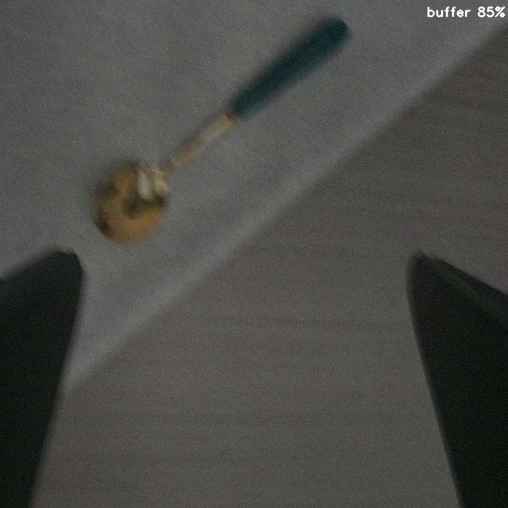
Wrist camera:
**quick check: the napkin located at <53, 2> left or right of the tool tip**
Left.

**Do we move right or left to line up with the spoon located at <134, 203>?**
Left.

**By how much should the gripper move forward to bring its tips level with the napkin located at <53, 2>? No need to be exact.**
20 cm.

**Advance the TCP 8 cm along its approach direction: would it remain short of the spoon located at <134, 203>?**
Yes.

